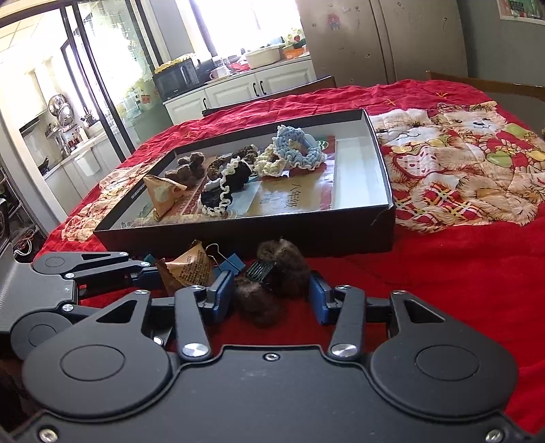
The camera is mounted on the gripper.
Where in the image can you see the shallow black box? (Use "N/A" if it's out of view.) (307, 225)
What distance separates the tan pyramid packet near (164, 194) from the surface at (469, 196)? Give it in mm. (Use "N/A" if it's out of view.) 329 millimeters.
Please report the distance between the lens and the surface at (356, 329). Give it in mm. 65 millimeters.
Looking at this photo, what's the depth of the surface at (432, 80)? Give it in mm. 444 millimeters.
